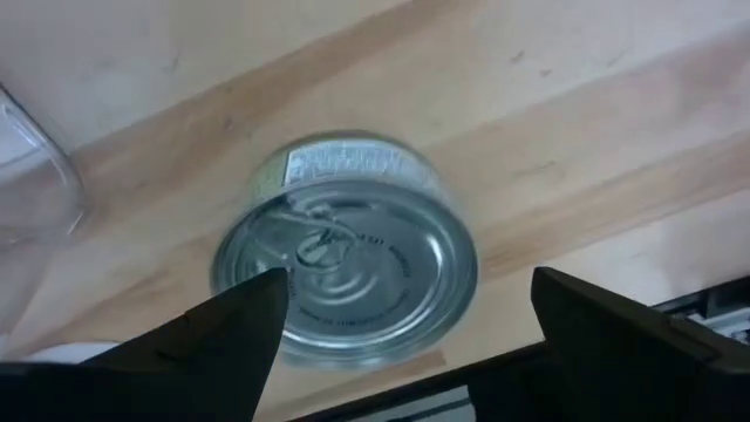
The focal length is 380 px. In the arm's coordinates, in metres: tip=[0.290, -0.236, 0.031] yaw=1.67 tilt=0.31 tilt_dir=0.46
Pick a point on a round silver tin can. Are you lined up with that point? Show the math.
Round silver tin can: at (346, 247)
Going straight down, the gripper lands at: (404, 246)
Offset right in the picture: about -0.018 m
Offset up in the picture: about 0.000 m
Picture right, in the arm's axes = (cos(yaw), sin(yaw)) = (cos(1.67), sin(1.67)) = (-0.099, 0.995)
Picture up, in the arm's axes = (-sin(yaw), cos(yaw)) = (-0.995, -0.099)
Move = offset right * picture right + offset up * picture up = -0.018 * (-0.099, 0.995) + 0.000 * (-0.995, -0.099) = (0.002, -0.018) m
Goal = tip + move = (0.290, -0.236) + (0.002, -0.018) = (0.292, -0.254) m
Distance to move = sqrt(0.002^2 + (-0.018)^2) = 0.018 m
Lined up (within 0.02 m)? 0.018 < 0.02, so yes
